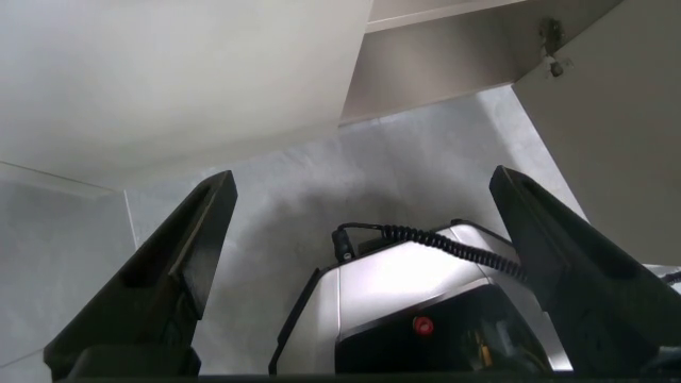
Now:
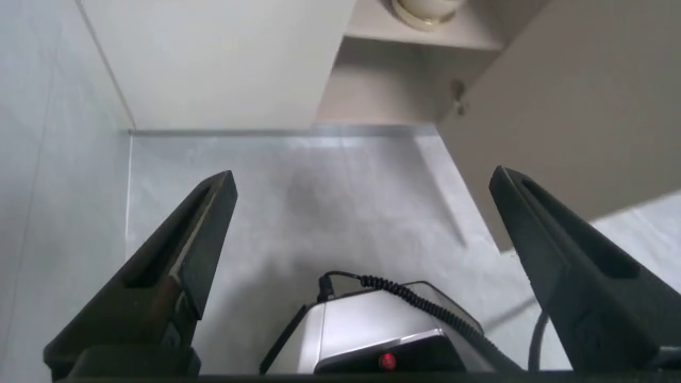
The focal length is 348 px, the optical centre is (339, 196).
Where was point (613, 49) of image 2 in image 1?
out of view
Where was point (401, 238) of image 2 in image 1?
hidden
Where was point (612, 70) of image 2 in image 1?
out of view
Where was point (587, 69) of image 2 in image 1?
out of view
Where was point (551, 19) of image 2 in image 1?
out of view
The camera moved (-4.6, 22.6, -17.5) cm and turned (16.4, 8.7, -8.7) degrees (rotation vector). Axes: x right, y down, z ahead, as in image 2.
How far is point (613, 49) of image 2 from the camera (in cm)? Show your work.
Same point in image 1: out of view, so can't triangulate
Depth ≈ 58.0 cm
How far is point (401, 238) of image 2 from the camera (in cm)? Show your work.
Same point in image 1: hidden, so can't triangulate
Depth ≈ 90.9 cm
